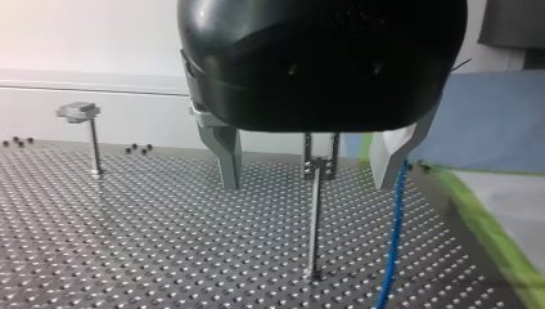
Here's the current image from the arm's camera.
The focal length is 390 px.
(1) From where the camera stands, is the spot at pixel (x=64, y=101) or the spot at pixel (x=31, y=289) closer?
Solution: The spot at pixel (x=31, y=289).
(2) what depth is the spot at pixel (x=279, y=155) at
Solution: 762 mm.
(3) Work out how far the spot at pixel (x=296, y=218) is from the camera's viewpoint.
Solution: 510 mm.
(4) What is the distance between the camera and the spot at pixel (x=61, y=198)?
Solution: 538 mm.
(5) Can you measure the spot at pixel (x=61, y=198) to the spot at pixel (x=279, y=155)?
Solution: 381 mm.
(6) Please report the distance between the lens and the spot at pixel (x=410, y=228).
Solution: 497 mm.
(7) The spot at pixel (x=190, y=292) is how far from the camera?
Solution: 360 mm.
